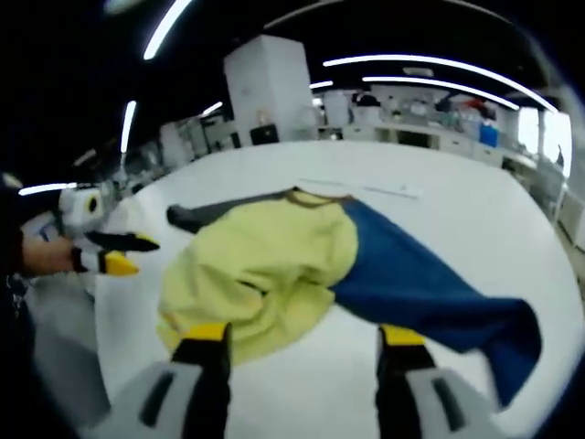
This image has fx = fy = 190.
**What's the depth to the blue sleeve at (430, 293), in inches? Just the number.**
5.9

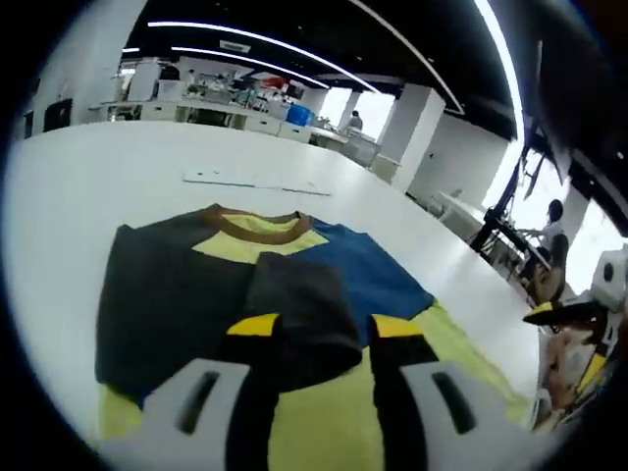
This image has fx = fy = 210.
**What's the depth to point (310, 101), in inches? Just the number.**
233.9

